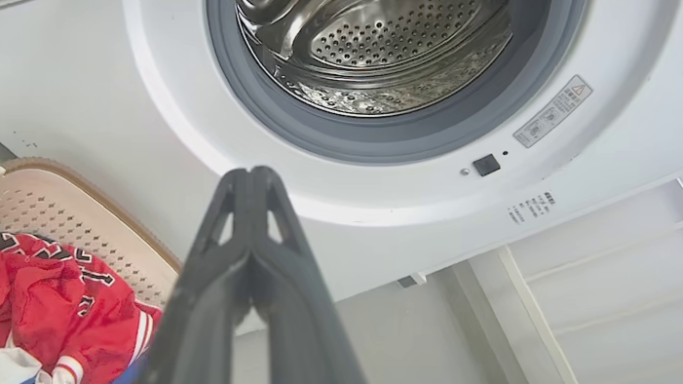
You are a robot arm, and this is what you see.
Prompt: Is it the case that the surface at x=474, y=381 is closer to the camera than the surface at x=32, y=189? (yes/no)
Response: no

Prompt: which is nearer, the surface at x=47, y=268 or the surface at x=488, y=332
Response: In this photo, of the surface at x=47, y=268 and the surface at x=488, y=332, the one closer to the camera is the surface at x=47, y=268.

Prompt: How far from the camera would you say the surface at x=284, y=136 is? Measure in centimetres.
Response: The surface at x=284, y=136 sits 54.2cm from the camera.

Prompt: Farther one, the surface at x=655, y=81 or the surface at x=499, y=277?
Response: Of the surface at x=655, y=81 and the surface at x=499, y=277, the more remote from the camera is the surface at x=499, y=277.

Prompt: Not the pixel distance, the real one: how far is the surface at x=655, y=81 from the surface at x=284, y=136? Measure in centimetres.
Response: The surface at x=655, y=81 and the surface at x=284, y=136 sit about 35.8cm from each other.

